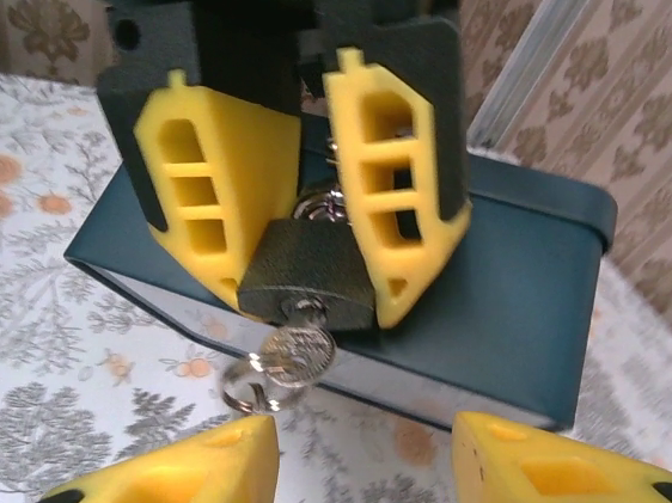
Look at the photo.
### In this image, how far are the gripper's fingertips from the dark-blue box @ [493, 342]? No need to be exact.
roughly 6 cm

